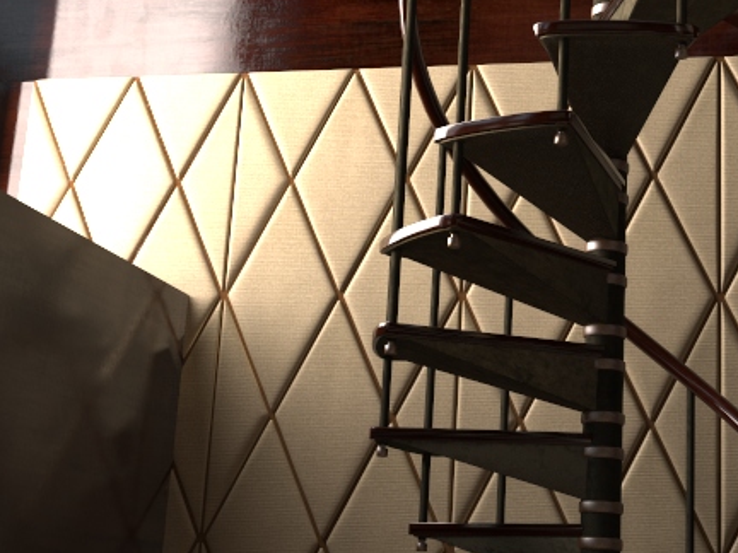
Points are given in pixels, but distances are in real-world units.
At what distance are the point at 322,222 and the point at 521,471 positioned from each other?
1068 mm

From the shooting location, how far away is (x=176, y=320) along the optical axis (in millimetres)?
3735

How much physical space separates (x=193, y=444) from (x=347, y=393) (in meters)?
0.40

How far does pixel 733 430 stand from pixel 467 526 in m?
0.72

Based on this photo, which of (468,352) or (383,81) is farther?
(383,81)

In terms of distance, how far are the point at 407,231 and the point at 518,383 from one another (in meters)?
0.37

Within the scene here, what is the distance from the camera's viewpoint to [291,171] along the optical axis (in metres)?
3.81

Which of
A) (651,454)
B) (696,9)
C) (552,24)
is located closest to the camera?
(552,24)

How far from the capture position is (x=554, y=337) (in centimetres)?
353

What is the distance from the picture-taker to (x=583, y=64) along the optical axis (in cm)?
272

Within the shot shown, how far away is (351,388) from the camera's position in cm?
363

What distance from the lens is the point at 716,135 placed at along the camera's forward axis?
354 centimetres

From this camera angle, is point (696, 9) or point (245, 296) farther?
point (245, 296)

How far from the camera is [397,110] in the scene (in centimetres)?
376

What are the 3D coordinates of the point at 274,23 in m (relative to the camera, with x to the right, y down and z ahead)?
(-0.25, -0.68, 4.03)

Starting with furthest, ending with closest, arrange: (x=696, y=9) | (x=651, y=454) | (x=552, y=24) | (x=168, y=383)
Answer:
(x=168, y=383)
(x=651, y=454)
(x=696, y=9)
(x=552, y=24)

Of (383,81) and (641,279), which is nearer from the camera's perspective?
(641,279)

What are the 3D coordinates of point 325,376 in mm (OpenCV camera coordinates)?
(-103, 238, 3657)

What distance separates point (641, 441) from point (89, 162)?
1592 mm

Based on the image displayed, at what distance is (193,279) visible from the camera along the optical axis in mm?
3809

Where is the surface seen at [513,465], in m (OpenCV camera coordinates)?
(0.28, 0.36, 2.90)

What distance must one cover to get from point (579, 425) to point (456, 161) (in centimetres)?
99

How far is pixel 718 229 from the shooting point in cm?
349
